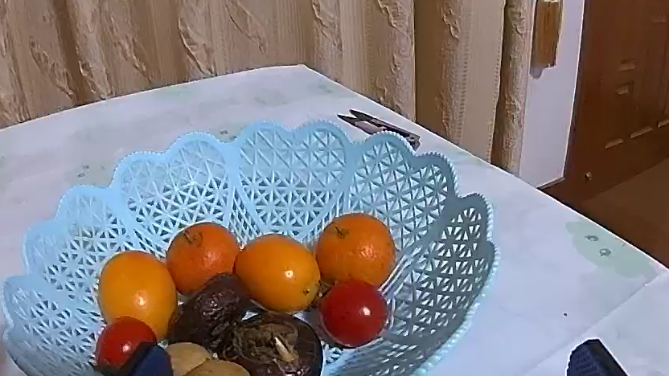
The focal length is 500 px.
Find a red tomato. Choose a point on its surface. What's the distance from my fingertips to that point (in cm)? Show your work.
Where the fingertips would meet: at (369, 345), depth ≈ 12.9 cm
Red tomato: at (355, 311), depth ≈ 20.2 cm
Ahead = object depth − fingertip depth = 20.2 − 12.9 = 7.3 cm
Right of the fingertips ≈ -0.6 cm
Down from the fingertips ≈ 0.6 cm
Distance = √(ahead² + right² + down²) = √(7.3² + (-0.6)² + 0.6²) = 7.3 cm
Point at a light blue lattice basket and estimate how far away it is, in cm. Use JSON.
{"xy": [279, 180], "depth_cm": 29.0}
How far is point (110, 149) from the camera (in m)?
0.41
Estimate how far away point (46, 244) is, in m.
0.20
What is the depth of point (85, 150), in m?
0.41
